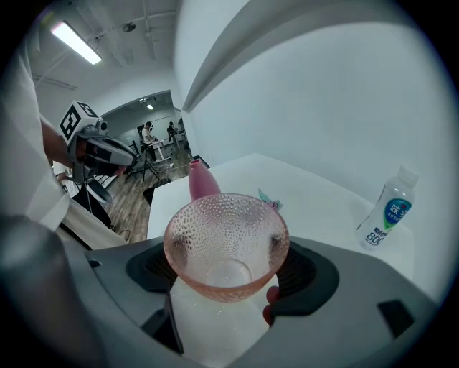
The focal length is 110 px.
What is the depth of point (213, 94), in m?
1.003
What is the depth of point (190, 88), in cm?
115.3
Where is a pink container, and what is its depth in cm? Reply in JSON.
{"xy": [203, 183], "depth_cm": 24.3}
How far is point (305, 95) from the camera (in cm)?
30.6
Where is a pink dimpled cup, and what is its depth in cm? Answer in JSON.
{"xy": [226, 243], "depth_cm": 9.5}
